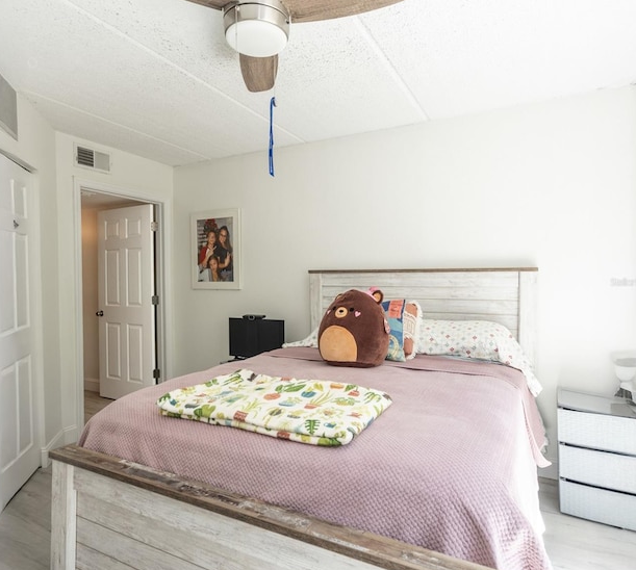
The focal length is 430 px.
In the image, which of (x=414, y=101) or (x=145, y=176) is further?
(x=145, y=176)

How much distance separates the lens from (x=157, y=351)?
13.7 feet

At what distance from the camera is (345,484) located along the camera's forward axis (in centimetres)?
115

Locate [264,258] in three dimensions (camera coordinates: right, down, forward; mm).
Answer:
(-459, -230, 3685)

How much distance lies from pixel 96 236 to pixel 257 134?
8.58 ft

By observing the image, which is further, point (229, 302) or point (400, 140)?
point (229, 302)

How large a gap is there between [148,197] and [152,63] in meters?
1.93

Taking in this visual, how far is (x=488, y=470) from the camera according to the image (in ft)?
3.72

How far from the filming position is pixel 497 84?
7.85ft

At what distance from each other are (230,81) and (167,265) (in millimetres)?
2257

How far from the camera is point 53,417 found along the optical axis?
3060mm

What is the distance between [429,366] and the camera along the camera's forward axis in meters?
2.25

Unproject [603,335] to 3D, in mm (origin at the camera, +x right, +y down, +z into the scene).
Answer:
(1671, 295, 2482)

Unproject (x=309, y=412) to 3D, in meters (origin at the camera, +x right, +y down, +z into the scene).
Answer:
(-0.03, 0.43, 1.44)

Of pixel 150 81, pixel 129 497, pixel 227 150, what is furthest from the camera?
pixel 227 150

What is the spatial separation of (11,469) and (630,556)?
3.22 metres

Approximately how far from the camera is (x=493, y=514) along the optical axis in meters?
1.03

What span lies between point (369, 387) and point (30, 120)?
2637 millimetres

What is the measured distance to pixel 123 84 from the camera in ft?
7.77

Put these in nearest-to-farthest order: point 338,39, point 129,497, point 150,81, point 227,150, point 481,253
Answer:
point 129,497 → point 338,39 → point 150,81 → point 481,253 → point 227,150

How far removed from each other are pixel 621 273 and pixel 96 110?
3357 mm

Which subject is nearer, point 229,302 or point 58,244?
point 58,244

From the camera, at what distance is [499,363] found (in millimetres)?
2360
